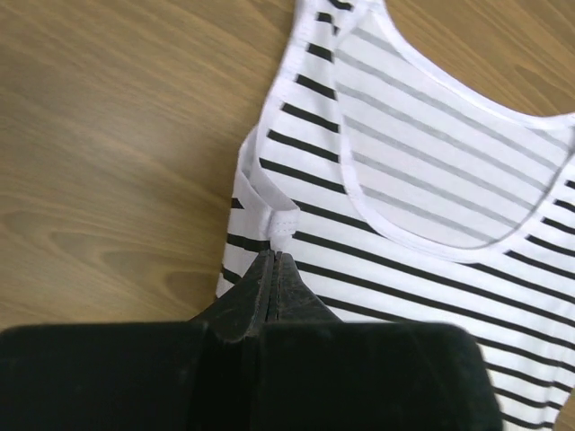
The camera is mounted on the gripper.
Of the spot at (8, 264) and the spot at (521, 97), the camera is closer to the spot at (8, 264).
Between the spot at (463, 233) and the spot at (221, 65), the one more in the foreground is the spot at (221, 65).
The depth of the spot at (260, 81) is 21.0 cm.
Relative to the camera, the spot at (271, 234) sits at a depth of 16.9 cm.
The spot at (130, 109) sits 19.2 cm from the camera.
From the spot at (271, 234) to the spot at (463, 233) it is 16.9 cm.
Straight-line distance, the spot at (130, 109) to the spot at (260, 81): 7.6 cm.
